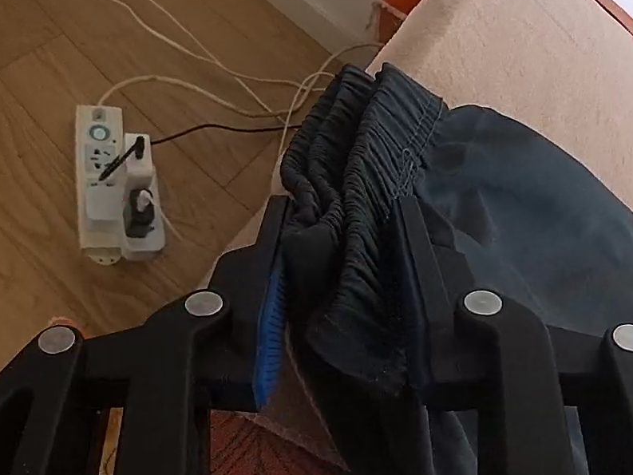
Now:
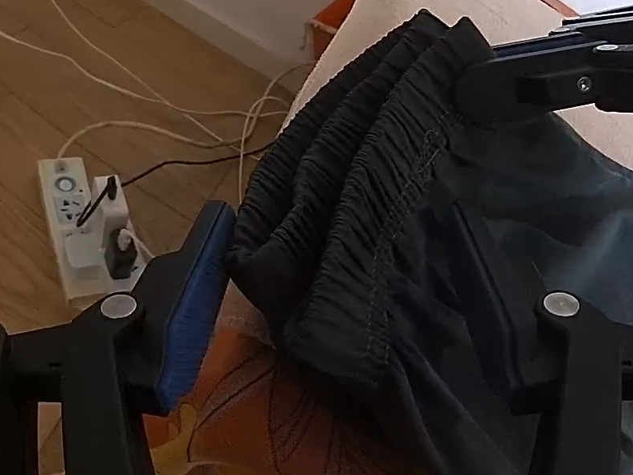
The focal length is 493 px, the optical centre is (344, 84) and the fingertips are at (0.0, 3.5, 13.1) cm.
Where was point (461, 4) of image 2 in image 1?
[528, 15]
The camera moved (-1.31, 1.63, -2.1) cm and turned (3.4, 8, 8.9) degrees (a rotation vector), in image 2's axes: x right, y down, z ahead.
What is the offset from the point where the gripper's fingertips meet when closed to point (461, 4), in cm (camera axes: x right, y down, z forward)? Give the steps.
Same point in image 1: (528, 15)
Lens distortion: too large to triangulate
Estimated depth ≈ 36.5 cm
Right of the camera ≈ 8.9 cm
Down from the camera ≈ -6.1 cm
From the fingertips = (right, down, depth) - fingertips = (8.9, -6.1, 36.5) - (0.0, 3.5, 13.1) = (8.9, -9.6, 23.4) cm
Is that point where the fingertips would close? no
